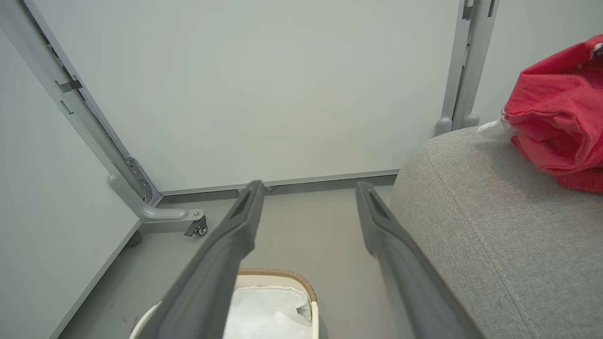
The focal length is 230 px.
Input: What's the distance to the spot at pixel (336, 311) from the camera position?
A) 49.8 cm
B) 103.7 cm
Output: A
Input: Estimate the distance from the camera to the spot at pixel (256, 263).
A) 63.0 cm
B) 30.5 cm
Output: A
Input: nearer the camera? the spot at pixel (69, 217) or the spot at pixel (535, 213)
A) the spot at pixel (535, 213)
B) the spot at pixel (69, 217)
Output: A
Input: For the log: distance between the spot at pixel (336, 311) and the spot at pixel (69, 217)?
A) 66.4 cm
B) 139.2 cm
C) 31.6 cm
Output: A
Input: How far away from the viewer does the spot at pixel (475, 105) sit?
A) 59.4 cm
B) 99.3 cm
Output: A
